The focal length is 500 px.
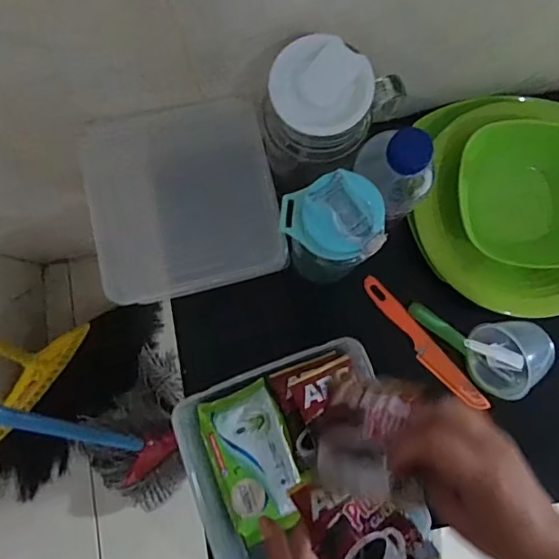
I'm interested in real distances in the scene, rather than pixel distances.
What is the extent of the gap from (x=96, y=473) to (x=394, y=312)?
72.3 cm

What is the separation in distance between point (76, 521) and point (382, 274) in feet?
2.664

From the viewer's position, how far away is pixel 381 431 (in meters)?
0.367

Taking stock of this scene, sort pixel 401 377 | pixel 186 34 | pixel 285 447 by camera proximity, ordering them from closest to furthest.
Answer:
pixel 186 34
pixel 285 447
pixel 401 377

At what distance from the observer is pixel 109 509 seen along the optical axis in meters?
0.995

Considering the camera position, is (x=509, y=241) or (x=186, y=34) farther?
(x=509, y=241)

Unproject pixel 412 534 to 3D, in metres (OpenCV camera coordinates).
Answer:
(0.106, 0.199, 0.416)

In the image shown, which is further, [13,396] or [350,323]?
[13,396]

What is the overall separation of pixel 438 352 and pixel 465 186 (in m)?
0.182

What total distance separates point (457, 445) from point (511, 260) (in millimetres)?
279

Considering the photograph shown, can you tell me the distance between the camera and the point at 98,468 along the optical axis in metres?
0.991

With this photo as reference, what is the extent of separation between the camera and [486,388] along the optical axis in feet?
1.735

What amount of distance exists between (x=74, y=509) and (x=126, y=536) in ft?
0.371

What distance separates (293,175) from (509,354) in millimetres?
293

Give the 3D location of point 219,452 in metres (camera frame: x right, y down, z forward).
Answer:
(-0.059, 0.168, 0.518)

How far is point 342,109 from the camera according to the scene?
13.72 inches

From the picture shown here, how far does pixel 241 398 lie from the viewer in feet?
1.720

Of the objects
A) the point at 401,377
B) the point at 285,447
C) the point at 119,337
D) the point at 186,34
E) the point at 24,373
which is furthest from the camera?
the point at 119,337

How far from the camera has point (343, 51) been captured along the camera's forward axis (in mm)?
347

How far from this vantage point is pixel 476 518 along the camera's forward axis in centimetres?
32.5

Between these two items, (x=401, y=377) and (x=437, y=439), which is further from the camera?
(x=401, y=377)

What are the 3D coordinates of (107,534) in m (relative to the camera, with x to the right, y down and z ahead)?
(-0.318, 0.470, 0.998)

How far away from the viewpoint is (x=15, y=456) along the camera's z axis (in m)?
0.979
